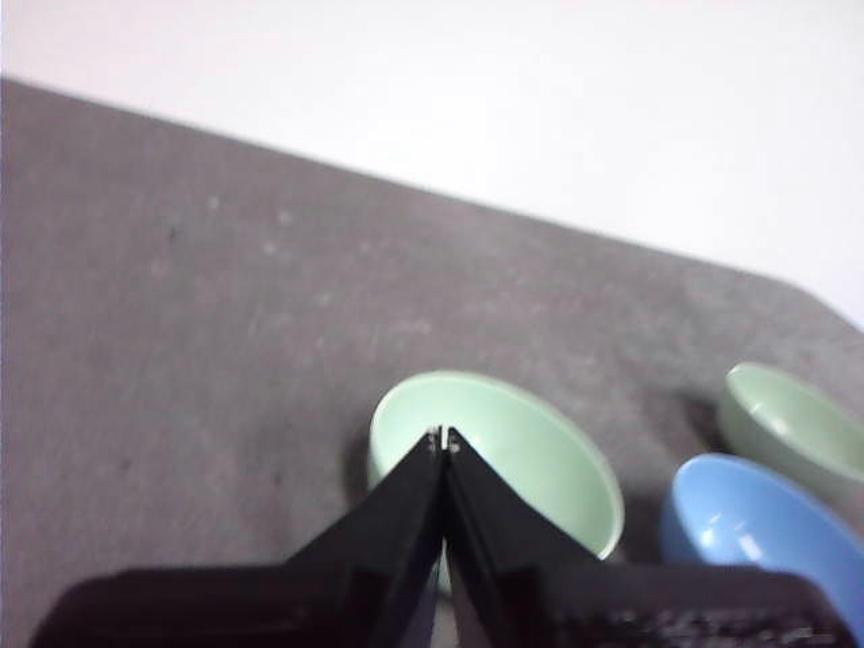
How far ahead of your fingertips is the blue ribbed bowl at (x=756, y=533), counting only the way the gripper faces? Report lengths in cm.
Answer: Approximately 22.3 centimeters.
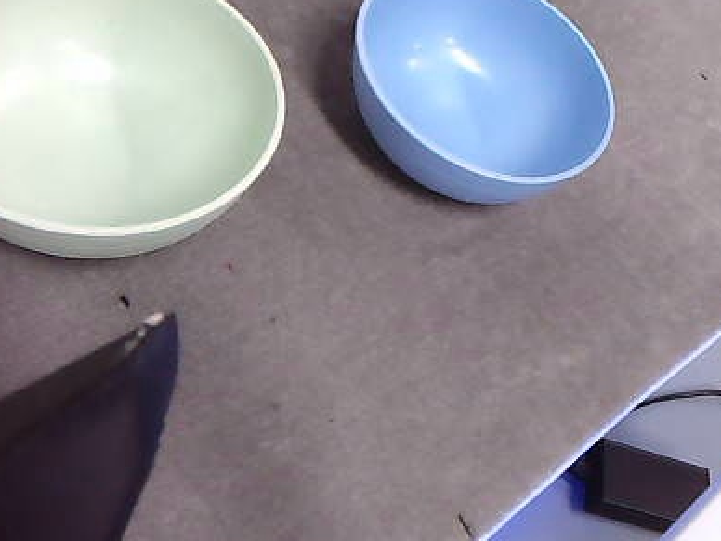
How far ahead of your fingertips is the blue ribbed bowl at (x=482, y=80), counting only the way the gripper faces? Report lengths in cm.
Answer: Approximately 34.8 centimeters.
